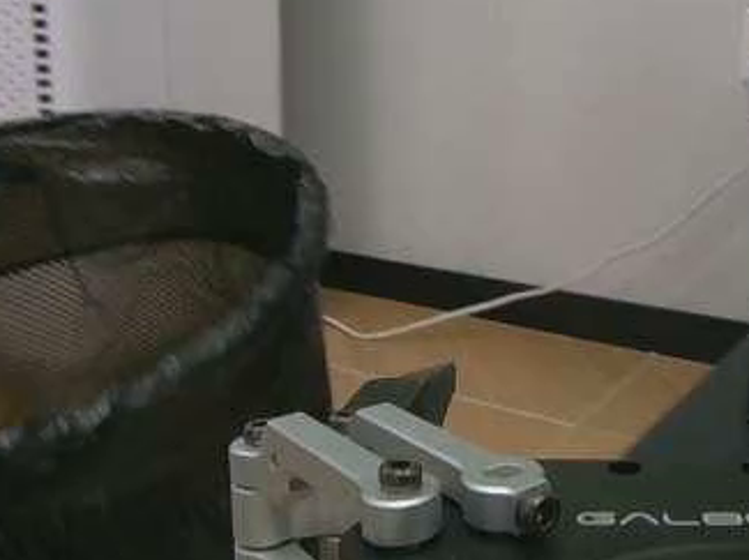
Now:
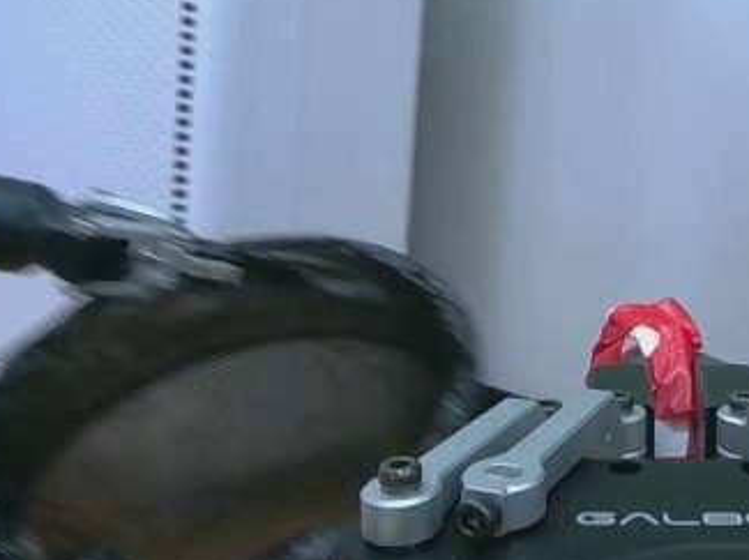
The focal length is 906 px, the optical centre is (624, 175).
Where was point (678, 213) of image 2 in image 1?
[552, 72]
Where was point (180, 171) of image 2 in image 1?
[41, 48]
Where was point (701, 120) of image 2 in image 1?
out of view
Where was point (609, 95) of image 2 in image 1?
out of view
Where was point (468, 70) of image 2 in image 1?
out of view
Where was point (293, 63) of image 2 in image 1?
out of view
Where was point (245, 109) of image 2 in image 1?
out of view
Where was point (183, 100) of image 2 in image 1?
out of view
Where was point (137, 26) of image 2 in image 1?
out of view
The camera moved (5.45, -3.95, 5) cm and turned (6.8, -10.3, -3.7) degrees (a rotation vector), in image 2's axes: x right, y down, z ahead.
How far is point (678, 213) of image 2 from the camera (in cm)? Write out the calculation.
Match in image 1: (552, 72)
Lens distortion: small
Corrected for the turn = (552, 72) rotated by (-6.8, 10.3, 3.7) degrees = (719, 181)
Disparity in x = 719 - 678 = 41 px
Pixels from centre = 719 - 624 = 95 px
Depth = (focal length · move right - pixels from centre · move ahead) / disparity = (906 · 5.45 - 95 · 5) / 41 = (4937.7 - 475) / 41 = 4462.7 / 41 = 108.8 cm
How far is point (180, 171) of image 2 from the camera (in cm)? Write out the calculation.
Match in image 1: (41, 48)
Lens distortion: small
Corrected for the turn = (41, 48) rotated by (-6.8, 10.3, 3.7) degrees = (259, 134)
Disparity in x = 259 - 180 = 79 px
Pixels from centre = 259 - 624 = -365 px
Depth = (focal length · move right - pixels from centre · move ahead) / disparity = (906 · 5.45 - (-365) · 5) / 79 = (4937.7 - (-1825)) / 79 = 6762.7 / 79 = 85.6 cm
